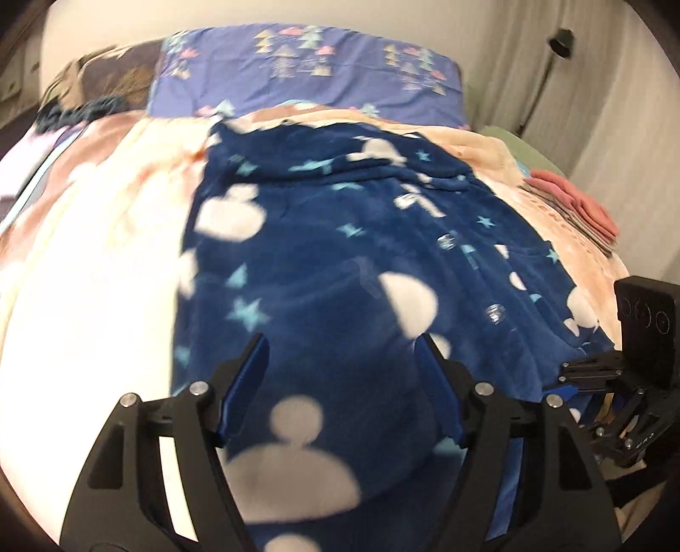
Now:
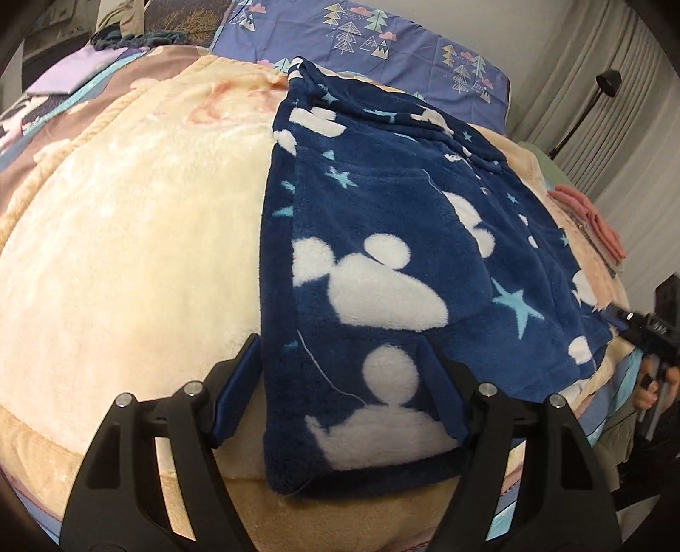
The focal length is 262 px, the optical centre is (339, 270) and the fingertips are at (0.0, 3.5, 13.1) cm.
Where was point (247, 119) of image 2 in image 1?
[166, 216]
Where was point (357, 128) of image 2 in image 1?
[284, 200]
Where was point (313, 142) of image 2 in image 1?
[221, 257]
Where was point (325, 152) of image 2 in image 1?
[234, 272]
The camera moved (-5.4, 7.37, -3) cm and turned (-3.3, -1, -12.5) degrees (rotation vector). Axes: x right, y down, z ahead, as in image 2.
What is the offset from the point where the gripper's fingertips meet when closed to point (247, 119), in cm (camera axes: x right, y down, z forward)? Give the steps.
Same point in image 1: (166, 216)
Lens distortion: too large to triangulate
Estimated depth ≈ 23.8 cm
Right of the camera ≈ -10.1 cm
Down from the camera ≈ -16.6 cm
From the fingertips = (right, down, depth) - fingertips = (-10.1, -16.6, 23.8) - (0.0, 3.5, 13.1) = (-10.1, -20.1, 10.7) cm
If I closed now, would that point be between the fingertips? no
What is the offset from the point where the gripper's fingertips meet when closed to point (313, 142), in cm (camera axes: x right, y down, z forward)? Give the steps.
Same point in image 1: (221, 257)
Lens distortion: small
With the camera's turn undone = (221, 257) rotated by (3.3, 1, 12.5) degrees = (233, 217)
Disparity in x = 233 - 313 = -80 px
Pixels from centre = 233 - 339 = -106 px
Depth = (focal length · move right - pixels from centre · move ahead) / disparity = (262 · (-5.4) - (-106) · (-3)) / (-80) = (-1414.8 - 318) / (-80) = -1732.8 / (-80) = 21.7 cm
Right of the camera ≈ -2.4 cm
Down from the camera ≈ -11.7 cm
From the fingertips = (right, down, depth) - fingertips = (-2.4, -11.7, 21.7) - (0.0, 3.5, 13.1) = (-2.4, -15.2, 8.6) cm
If I closed now, would that point be between the fingertips? no
